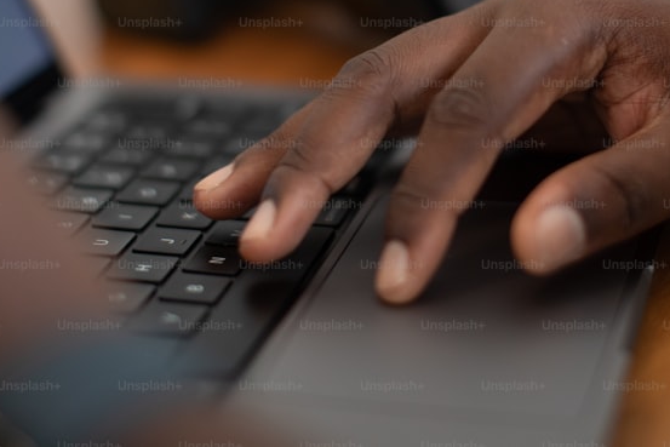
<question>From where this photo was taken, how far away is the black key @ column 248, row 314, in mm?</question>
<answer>426mm</answer>
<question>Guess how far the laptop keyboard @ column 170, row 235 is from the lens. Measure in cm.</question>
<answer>46.8cm</answer>
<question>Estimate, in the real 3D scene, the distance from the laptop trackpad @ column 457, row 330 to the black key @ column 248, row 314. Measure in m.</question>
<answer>0.062m</answer>
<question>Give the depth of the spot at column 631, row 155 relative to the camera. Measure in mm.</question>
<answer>444mm</answer>
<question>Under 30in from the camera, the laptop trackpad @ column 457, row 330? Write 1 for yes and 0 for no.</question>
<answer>1</answer>
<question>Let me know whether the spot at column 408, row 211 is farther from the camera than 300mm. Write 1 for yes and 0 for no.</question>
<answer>1</answer>
